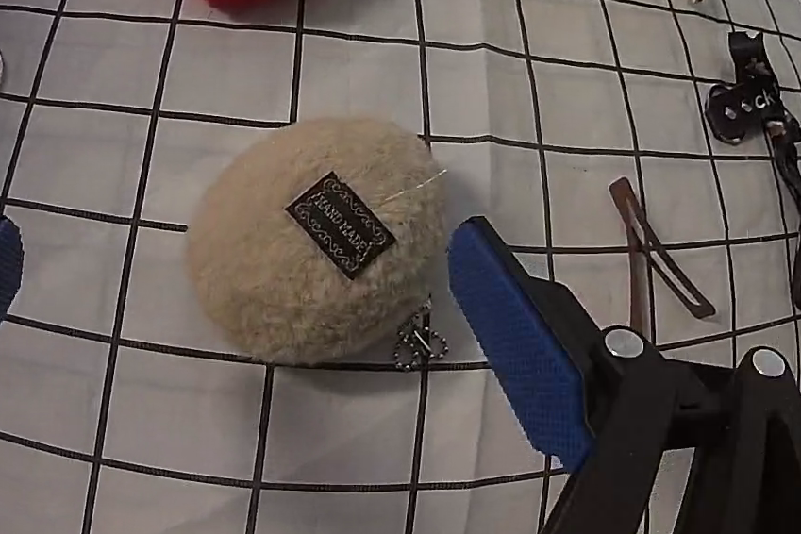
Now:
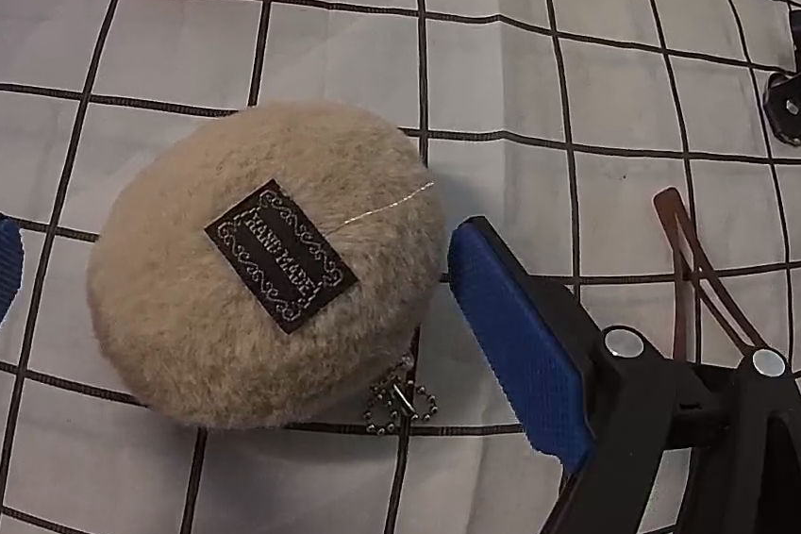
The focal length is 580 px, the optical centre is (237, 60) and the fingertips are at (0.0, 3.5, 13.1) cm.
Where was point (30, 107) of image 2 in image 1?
[105, 121]
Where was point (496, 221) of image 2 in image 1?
[488, 211]
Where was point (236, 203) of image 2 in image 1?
[307, 189]
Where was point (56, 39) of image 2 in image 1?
[123, 64]
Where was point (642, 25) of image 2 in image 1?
[601, 48]
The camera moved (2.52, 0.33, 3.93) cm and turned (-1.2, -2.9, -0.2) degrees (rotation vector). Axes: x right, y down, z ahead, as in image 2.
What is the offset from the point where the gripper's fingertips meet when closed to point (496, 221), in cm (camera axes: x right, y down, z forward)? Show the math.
In image 1: (488, 211)
Lens distortion: large, but it mostly cancels out here
Corrected for the turn = (488, 211) rotated by (1.2, 2.9, 0.2) degrees = (522, 202)
Shift in x = 522 - 496 = 26 px
Pixels from centre = 522 - 237 = 285 px
Depth = (focal length * move right - pixels from centre * move ahead) / shift = (580 * 2.52 - 285 * 3.93) / 26 = (1461.6 - 1120.05) / 26 = 341.55 / 26 = 13.1 cm
Right of the camera: about 6.5 cm
Down from the camera: about 4.0 cm
Offset = (right, down, depth) - fingertips = (6.5, 4.0, 13.1) - (0.0, 3.5, 13.1) = (6.5, 0.5, 0.0) cm
Between the fingers? no
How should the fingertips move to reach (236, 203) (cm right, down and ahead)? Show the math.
In image 1: (307, 189)
Lens distortion: small
Corrected for the turn = (307, 189) rotated by (1.2, 2.9, 0.2) degrees = (336, 178)
Shift in x = 336 - 236 = 100 px
Pixels from centre = 336 - 237 = 99 px
Depth = (focal length * move right - pixels from centre * move ahead) / shift = (580 * 2.52 - 99 * 3.93) / 100 = (1461.6 - 389.07) / 100 = 1072.53 / 100 = 10.7 cm
Right of the camera = (x - centre x) * depth / focal length = (236 - 237) * 10.7 / 580 = 0.0 cm
Down from the camera = (y - centre y) * depth / focal length = (203 - 60) * 10.7 / 580 = 2.6 cm
Offset = (right, down, depth) - fingertips = (0.0, 2.6, 10.7) - (0.0, 3.5, 13.1) = (0.0, -0.9, -2.4) cm
Between the fingers? maybe
